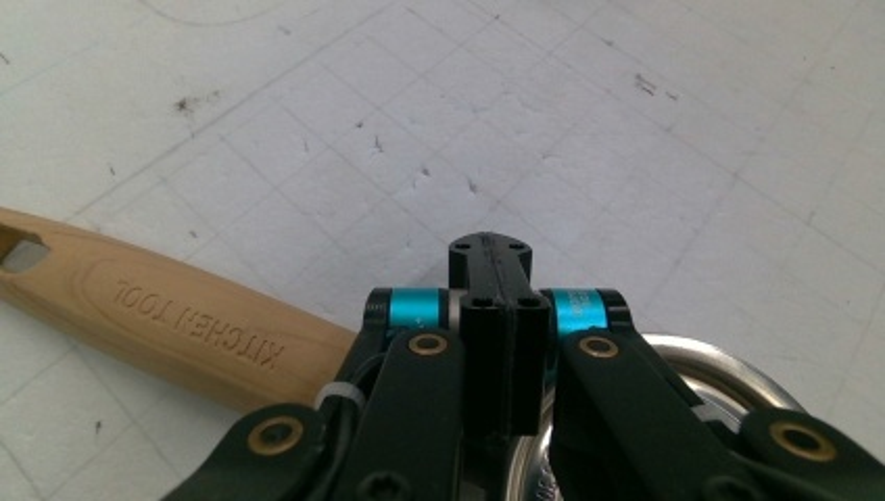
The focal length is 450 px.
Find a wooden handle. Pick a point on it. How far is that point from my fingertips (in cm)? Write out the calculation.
Where the fingertips would meet: pixel (481, 280), depth ≈ 11.4 cm
Wooden handle: pixel (209, 335), depth ≈ 9.0 cm
Forward = object depth - fingertip depth = 9.0 - 11.4 = -2.4 cm
Right of the fingertips ≈ -5.6 cm
Down from the fingertips ≈ 0.9 cm
Total distance = √(forward² + right² + down²) = √((-2.4)² + (-5.6)² + 0.9²) = 6.2 cm
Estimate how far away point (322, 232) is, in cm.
12.0
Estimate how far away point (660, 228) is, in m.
0.13
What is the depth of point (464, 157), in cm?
13.4
